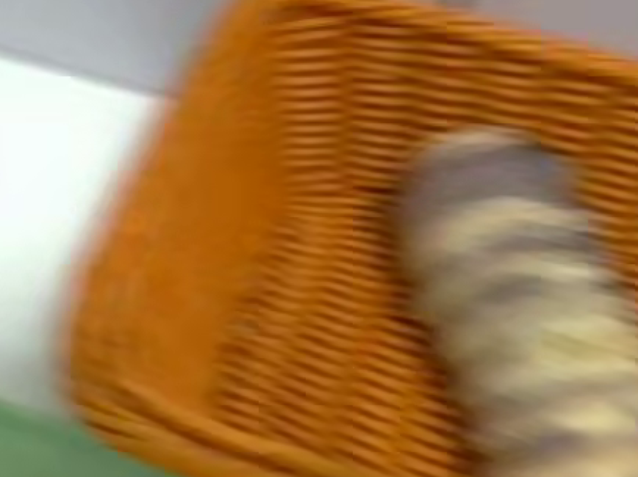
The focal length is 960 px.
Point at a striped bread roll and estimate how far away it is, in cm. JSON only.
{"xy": [569, 399], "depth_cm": 28.5}
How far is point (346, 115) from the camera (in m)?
0.377
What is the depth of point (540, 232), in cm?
31.8
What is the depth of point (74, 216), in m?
0.394
